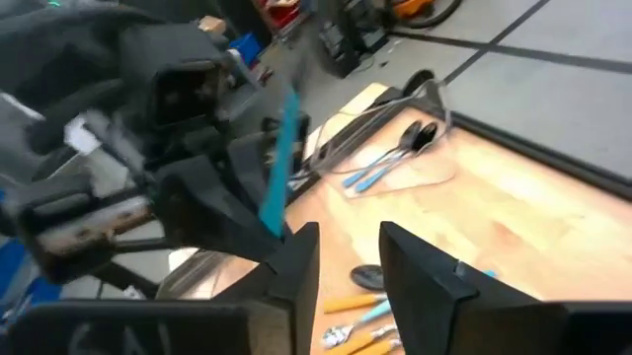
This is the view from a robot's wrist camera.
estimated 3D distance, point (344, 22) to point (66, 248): 2936 millimeters
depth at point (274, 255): 77 millimeters
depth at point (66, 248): 150 millimeters
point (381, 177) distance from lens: 633 millimeters
